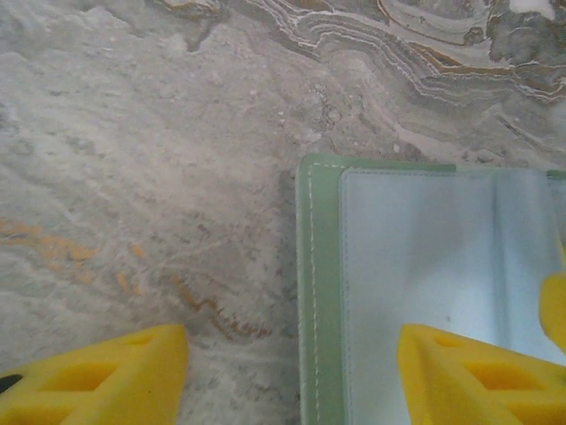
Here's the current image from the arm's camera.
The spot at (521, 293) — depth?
12.3cm

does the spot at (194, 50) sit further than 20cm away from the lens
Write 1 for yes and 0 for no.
0

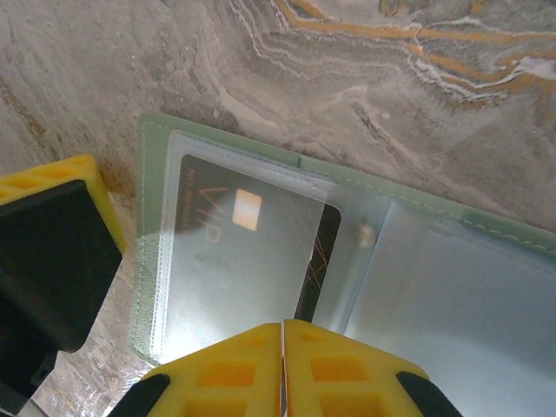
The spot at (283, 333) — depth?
8.3cm

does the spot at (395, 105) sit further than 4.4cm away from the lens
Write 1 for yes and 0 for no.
1

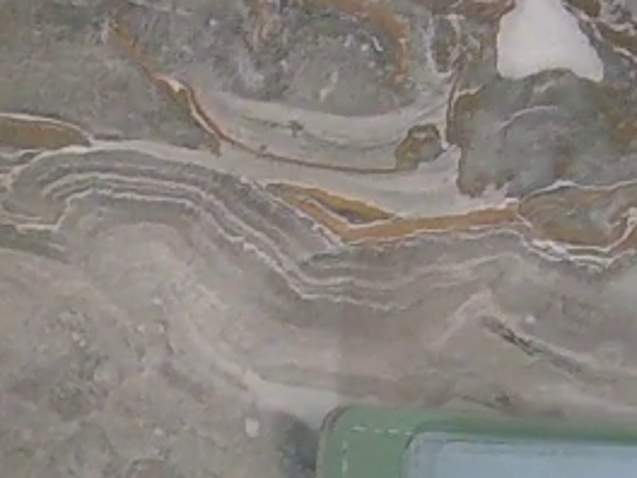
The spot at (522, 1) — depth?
18.2cm

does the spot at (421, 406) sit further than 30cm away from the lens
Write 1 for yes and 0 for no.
0

